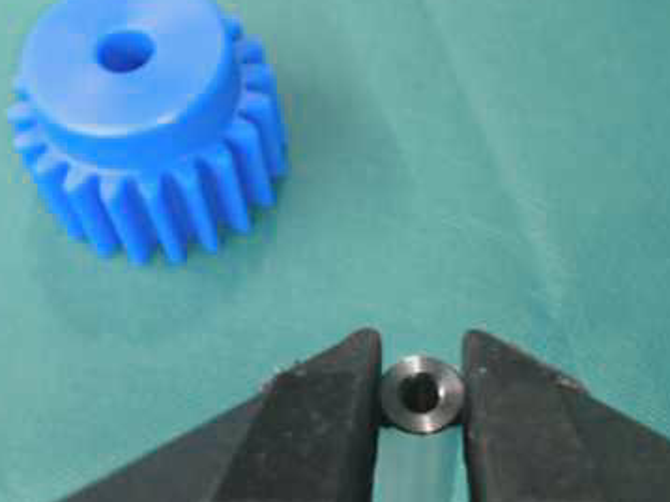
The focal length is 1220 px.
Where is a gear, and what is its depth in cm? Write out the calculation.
Position in the image: (146, 111)
Edges: (35, 179), (263, 57)
Size in pixels = sqrt((263 - 35)^2 + (179 - 57)^2) = 259 px
True size: about 6.3 cm
Distance from the camera = focal length * true size / size in pixels = 1220 * 6.3 / 259 = 29.7 cm
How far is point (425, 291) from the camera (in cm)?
30.0
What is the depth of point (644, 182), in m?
0.314
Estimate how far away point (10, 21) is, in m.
0.352
